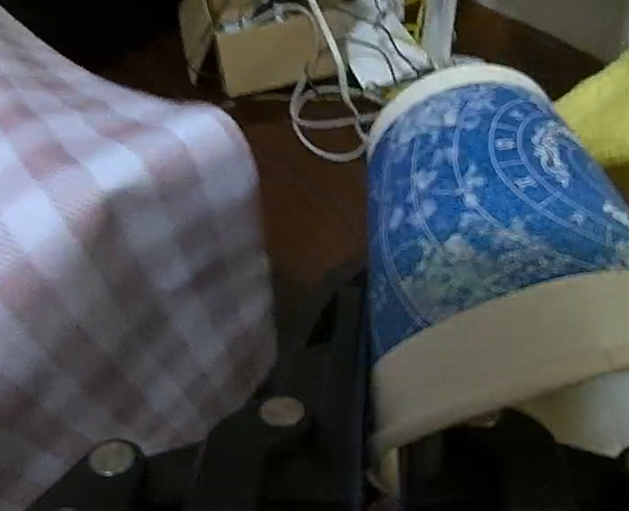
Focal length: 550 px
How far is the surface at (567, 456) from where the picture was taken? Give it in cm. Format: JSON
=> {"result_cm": 7.1}
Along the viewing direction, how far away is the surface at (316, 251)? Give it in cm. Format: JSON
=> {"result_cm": 66.7}
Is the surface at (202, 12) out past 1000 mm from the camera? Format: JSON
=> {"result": false}
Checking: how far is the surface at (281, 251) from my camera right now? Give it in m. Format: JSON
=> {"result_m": 0.670}
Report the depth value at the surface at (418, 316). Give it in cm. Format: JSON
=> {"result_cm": 8.5}
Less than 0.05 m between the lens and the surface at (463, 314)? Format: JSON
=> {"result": false}
